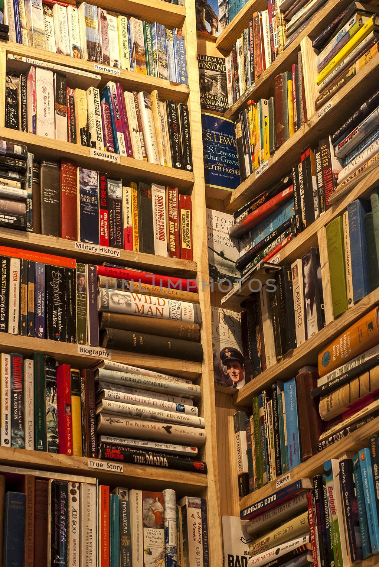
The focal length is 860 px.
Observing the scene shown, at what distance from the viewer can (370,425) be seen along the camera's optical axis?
2.25m

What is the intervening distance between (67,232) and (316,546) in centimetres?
122

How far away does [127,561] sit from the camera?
7.80ft

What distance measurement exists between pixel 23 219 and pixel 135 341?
1.68 feet

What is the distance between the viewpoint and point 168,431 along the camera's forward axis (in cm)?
260

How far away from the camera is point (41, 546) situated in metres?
2.27

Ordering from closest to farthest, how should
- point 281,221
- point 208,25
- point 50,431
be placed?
point 50,431 < point 281,221 < point 208,25

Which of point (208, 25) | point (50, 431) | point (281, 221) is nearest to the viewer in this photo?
point (50, 431)

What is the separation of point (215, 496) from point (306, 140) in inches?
47.0

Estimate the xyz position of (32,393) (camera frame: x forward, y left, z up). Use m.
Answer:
(2.47, 0.45, -0.32)

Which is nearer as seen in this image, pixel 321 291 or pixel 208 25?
pixel 321 291

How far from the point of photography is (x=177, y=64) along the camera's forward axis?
3.27 metres

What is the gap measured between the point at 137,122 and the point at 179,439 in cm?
114

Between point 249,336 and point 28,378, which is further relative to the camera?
point 249,336

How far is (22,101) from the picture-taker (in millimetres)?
2861

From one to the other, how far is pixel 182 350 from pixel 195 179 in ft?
2.21

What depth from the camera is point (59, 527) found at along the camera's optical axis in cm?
231

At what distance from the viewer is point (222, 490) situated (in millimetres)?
2836

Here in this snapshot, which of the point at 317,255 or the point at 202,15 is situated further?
the point at 202,15

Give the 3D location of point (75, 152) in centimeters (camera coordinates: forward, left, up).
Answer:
(284, 38, 43)

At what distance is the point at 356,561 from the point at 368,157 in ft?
3.73

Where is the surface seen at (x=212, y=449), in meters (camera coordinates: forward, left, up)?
(2.67, -0.07, -0.52)

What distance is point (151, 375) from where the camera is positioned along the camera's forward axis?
8.77 feet
